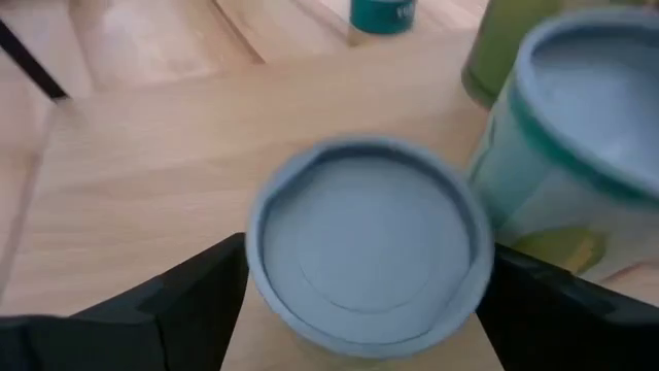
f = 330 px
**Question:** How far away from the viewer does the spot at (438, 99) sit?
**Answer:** 0.20 m

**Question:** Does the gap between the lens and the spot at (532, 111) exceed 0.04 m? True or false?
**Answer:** True

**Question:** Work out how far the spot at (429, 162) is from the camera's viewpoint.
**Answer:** 0.09 m

